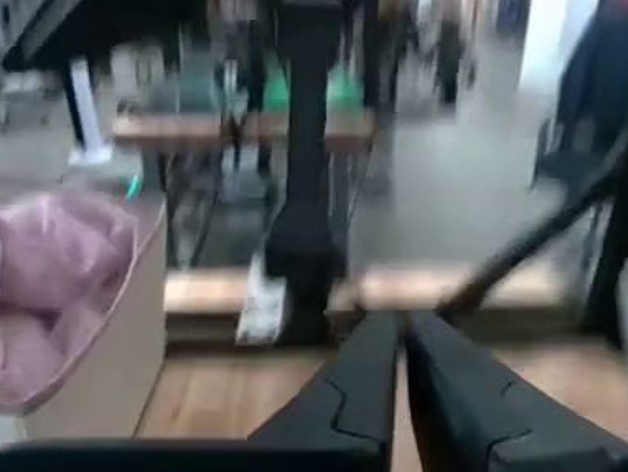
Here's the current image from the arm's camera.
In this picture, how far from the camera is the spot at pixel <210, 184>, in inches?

It's 100.1 inches away.

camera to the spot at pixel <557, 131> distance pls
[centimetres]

About 245.8 centimetres.

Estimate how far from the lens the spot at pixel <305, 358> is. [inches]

About 24.8 inches from the camera.

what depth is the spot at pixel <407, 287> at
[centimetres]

Approximately 73.1 centimetres.

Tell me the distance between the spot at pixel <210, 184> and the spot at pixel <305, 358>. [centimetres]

Approximately 200.7 centimetres.

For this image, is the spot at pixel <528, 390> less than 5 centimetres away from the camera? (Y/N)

N

